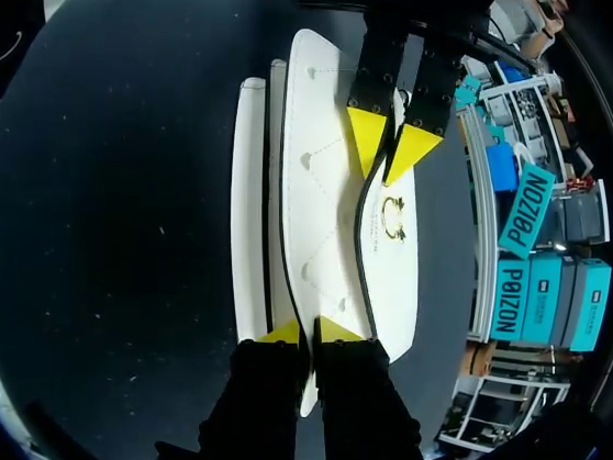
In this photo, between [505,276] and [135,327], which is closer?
[135,327]

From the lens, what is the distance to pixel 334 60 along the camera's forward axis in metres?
0.113

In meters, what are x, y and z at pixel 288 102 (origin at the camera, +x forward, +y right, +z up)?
(0.094, -0.008, 0.058)

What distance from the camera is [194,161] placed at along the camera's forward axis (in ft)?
0.382

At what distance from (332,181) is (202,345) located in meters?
0.116

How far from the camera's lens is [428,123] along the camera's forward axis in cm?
9.5

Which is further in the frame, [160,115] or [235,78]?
[235,78]

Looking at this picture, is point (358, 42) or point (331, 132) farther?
point (358, 42)

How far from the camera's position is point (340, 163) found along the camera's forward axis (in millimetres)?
120

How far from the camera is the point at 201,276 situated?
0.381ft

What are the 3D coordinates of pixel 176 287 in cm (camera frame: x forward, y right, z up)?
(10.7, -6.9, -3.0)

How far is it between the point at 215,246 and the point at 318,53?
12.4 cm

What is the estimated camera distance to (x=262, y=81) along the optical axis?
0.141m

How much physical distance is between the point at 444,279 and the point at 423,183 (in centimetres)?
14.5

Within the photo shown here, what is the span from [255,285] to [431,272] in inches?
9.21

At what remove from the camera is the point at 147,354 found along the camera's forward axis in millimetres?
92

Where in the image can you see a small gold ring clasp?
(393, 216)

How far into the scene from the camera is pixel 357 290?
13.0cm
